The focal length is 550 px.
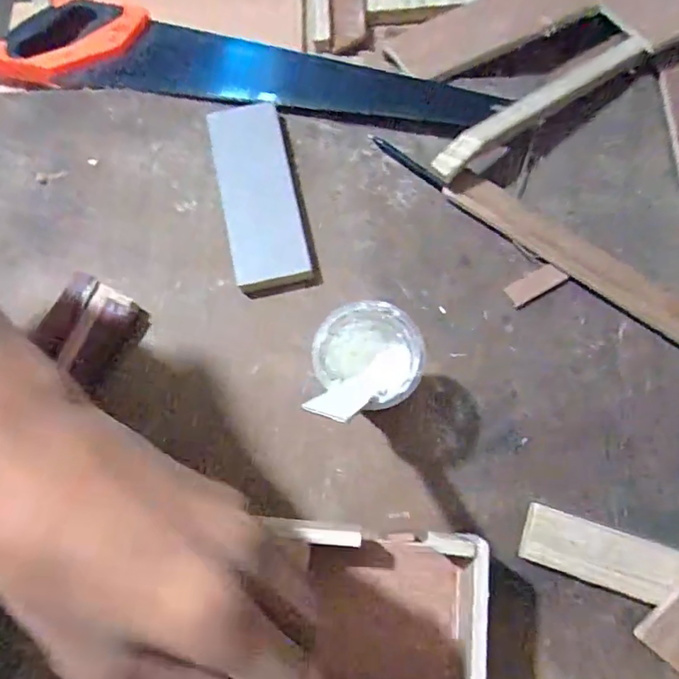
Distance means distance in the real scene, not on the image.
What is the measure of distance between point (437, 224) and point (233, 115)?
8.34 inches

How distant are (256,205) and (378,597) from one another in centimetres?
32.4

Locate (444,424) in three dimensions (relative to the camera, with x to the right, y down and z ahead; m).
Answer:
(0.083, 0.068, 0.434)

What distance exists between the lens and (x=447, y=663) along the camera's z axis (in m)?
0.340

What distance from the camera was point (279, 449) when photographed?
0.430m

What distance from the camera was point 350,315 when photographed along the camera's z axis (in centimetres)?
36.8

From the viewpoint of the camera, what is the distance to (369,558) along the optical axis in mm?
360

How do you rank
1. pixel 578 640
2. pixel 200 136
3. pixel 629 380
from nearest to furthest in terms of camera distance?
pixel 578 640
pixel 629 380
pixel 200 136

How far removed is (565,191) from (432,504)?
28.7 cm

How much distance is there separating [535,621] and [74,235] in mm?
495

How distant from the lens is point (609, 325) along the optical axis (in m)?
0.451

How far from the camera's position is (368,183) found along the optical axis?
0.492 meters

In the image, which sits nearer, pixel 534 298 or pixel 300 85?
pixel 534 298

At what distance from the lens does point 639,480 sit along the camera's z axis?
0.417m

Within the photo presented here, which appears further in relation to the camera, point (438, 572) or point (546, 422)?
point (546, 422)

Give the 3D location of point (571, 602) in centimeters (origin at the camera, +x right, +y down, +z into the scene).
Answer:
(16.8, 19.0, 39.7)

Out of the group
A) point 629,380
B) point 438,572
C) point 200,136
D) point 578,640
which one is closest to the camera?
point 438,572

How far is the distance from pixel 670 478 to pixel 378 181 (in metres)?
0.337

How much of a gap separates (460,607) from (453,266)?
0.852ft

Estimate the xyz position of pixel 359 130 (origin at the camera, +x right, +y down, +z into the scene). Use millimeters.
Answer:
(18, -191, 501)

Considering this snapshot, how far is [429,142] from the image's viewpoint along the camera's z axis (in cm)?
50.6

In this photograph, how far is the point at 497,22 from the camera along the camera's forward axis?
0.518 m
